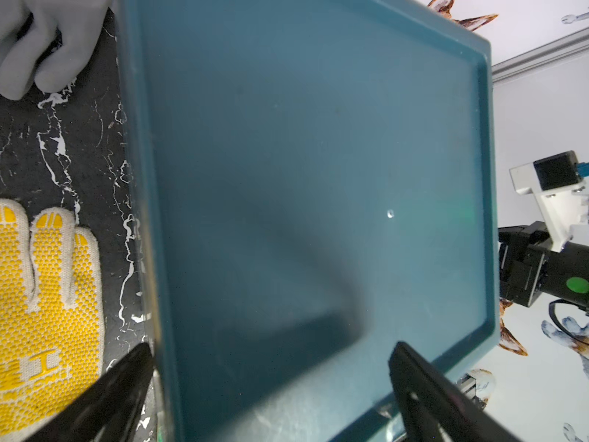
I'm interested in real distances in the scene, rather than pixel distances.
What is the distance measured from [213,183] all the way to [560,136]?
30.77 inches

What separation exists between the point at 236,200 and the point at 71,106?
0.24m

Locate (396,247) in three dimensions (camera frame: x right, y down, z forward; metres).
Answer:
(0.048, 0.012, 0.121)

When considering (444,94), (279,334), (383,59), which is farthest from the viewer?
(444,94)

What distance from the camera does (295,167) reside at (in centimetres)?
9.2

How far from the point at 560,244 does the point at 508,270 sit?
4.8 centimetres

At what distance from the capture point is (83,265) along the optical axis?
212mm

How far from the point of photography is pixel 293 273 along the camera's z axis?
0.306ft

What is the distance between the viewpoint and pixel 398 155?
0.396 ft

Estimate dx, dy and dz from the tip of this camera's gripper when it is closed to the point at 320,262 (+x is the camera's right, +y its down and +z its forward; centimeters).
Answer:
(1.8, -3.3, 0.3)

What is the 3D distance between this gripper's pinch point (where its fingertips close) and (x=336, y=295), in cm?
3.3

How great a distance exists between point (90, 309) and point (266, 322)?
0.22m

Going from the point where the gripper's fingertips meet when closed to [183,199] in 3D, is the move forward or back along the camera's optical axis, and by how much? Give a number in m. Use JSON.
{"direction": "back", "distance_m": 0.023}

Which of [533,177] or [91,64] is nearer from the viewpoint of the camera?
[91,64]

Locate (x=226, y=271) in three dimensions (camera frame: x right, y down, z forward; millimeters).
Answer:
(-23, 16, 81)

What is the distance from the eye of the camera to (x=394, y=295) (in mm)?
121

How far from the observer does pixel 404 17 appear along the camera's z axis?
11.6 cm

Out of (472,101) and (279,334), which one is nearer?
(279,334)

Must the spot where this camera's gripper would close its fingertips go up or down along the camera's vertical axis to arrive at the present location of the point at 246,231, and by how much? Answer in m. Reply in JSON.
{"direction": "up", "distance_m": 0.045}

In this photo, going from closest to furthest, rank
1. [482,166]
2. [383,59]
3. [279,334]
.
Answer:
[279,334], [383,59], [482,166]

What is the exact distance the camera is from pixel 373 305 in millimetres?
114

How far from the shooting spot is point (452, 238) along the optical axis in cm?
14.5

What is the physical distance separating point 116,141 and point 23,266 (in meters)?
0.13

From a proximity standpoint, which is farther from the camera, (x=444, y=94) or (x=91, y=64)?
(x=91, y=64)

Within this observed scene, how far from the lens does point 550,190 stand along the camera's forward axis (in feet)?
0.86

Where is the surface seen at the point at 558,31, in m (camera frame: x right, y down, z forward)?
(0.523, -0.353, 0.531)

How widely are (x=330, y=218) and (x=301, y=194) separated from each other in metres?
0.02
